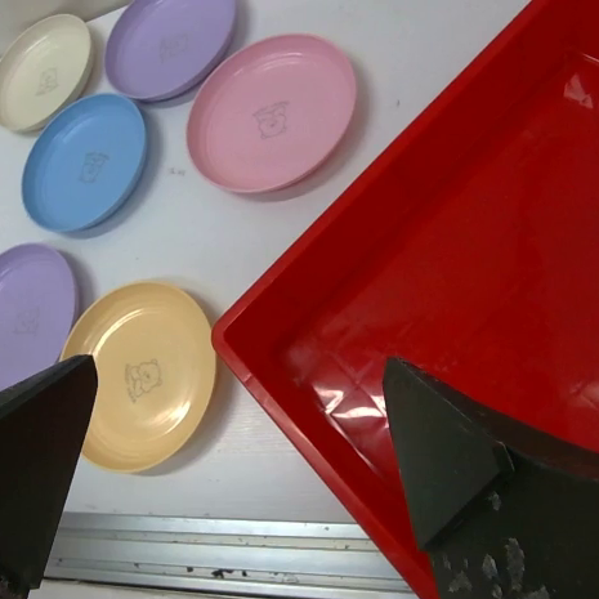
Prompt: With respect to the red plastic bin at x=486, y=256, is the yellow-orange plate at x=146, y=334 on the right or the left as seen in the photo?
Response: left

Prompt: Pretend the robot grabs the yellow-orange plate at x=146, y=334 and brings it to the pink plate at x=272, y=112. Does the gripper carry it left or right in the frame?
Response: right

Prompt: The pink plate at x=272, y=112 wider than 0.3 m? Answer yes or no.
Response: no

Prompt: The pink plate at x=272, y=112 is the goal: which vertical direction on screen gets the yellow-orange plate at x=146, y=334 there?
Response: up

